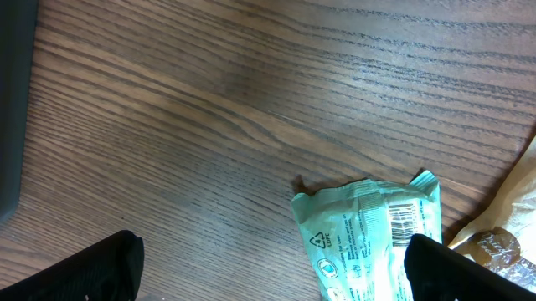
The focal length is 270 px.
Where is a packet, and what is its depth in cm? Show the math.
Position in the image: (360, 220)
Edge pixels: (307, 252), (440, 232)
Span in the image = √((440 − 307)² + (252 − 232)²) = 134 px
True span ≈ 7.5 cm
Distance from the camera = focal length × true span ÷ span in the image = 270 × 7.5 ÷ 134 = 15.1 cm
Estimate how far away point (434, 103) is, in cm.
14.8
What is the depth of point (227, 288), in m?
0.20
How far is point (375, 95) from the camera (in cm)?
15.0
